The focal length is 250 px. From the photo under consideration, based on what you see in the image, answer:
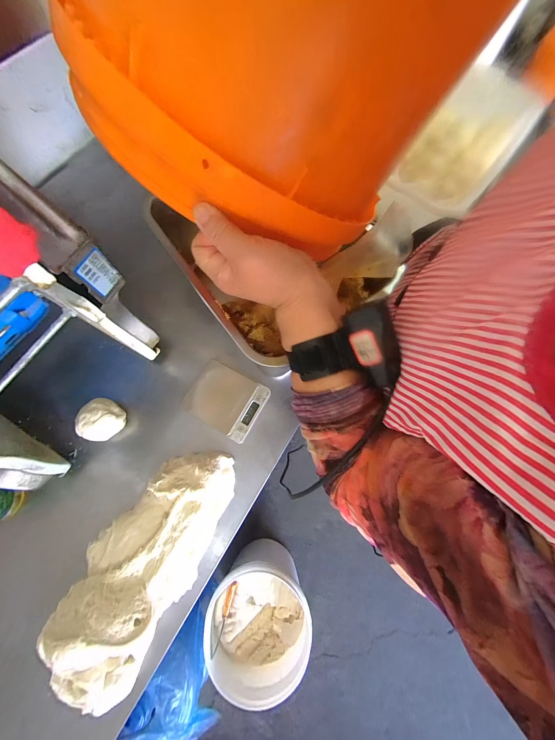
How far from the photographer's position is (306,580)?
1025mm

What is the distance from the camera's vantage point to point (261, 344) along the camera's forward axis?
35.7cm

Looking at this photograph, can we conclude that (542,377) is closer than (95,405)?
Yes

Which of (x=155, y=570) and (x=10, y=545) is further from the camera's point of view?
(x=10, y=545)

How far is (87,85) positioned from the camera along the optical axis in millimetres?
163

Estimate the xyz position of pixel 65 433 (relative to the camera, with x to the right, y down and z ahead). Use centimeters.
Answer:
(-36.2, 10.7, 42.9)

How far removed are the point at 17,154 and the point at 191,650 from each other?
132.6 cm

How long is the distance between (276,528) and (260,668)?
1.343ft

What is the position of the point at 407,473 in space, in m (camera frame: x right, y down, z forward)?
(0.085, 0.068, 0.165)

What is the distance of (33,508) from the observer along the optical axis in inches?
16.25

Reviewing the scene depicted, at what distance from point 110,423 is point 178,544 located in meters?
0.210

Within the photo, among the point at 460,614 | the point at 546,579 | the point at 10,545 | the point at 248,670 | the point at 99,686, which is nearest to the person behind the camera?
the point at 546,579

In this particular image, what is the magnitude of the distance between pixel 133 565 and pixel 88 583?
59mm

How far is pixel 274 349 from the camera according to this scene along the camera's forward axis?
35.6 centimetres

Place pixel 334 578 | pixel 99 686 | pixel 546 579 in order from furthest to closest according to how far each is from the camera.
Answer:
1. pixel 334 578
2. pixel 99 686
3. pixel 546 579

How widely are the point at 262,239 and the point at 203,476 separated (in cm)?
31.6

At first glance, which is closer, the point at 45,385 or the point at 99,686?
the point at 99,686

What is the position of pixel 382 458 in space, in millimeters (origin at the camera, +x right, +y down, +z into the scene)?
(79, 67, 189)

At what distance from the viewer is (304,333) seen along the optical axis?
21.8 centimetres

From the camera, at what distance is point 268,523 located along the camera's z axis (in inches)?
44.08

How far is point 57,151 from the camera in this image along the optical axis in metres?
0.611

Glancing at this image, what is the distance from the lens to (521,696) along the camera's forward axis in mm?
102

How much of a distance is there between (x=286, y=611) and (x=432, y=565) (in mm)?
952
